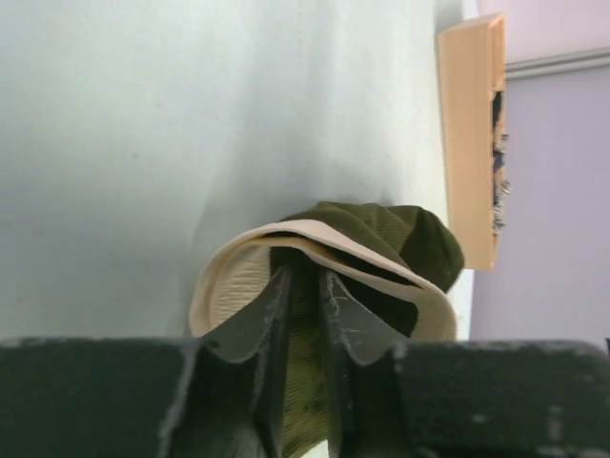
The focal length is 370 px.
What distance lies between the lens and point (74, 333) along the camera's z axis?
0.10 metres

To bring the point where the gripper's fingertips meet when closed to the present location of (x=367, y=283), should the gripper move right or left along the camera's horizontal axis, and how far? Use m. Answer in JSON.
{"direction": "right", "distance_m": 0.025}

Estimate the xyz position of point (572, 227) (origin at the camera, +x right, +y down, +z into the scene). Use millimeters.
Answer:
(517, 1, 704)

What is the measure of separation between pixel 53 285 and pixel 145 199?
0.04m

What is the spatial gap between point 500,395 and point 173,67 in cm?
13.2

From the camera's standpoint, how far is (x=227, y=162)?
0.15 m

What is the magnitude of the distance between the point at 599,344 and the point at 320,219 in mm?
754

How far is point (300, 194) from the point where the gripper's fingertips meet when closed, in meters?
0.06

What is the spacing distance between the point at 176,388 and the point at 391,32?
0.32 m

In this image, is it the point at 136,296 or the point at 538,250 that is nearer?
the point at 136,296

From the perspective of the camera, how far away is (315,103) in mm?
201

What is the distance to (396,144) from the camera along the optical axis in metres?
0.31

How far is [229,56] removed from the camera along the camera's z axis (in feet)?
0.48

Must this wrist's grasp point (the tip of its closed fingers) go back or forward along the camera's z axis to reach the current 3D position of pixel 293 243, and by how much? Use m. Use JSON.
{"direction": "back", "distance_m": 0.023}

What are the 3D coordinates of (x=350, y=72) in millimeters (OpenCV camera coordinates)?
(28, -99, 235)

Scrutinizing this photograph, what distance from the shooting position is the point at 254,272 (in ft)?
0.47

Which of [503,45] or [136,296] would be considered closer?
[136,296]

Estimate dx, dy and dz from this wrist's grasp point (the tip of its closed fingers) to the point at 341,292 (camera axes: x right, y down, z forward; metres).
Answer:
(0.013, 0.002, -0.038)

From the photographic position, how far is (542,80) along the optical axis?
762mm

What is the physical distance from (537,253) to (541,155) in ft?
0.66

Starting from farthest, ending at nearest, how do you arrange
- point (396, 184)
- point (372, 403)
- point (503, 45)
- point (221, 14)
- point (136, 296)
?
point (503, 45)
point (396, 184)
point (221, 14)
point (136, 296)
point (372, 403)

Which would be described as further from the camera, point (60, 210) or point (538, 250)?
point (538, 250)

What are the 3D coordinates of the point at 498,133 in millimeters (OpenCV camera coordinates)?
(259, -127, 493)

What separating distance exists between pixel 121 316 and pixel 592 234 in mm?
829

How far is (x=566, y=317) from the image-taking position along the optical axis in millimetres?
691

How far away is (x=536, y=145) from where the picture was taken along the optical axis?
0.75m

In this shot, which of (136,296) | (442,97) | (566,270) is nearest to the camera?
(136,296)
